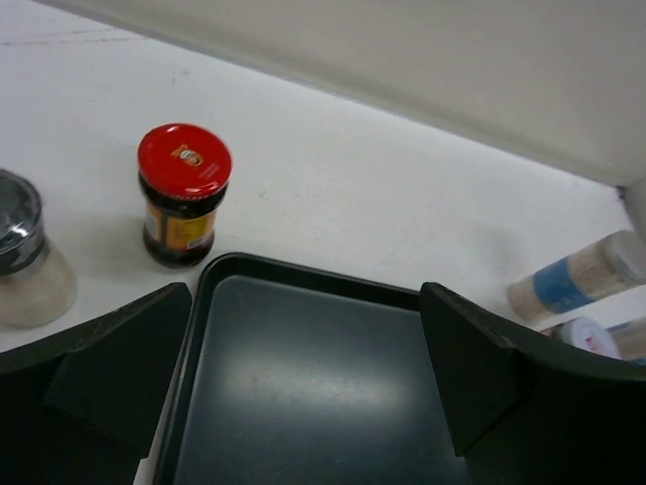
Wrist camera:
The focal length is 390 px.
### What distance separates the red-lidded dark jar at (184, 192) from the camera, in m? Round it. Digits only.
0.27

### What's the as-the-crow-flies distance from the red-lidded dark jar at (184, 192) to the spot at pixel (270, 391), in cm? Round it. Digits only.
20

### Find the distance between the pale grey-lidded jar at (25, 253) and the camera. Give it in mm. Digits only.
239

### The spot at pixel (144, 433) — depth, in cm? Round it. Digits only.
11

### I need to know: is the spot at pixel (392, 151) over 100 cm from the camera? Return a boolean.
False

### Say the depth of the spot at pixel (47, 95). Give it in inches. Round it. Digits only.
17

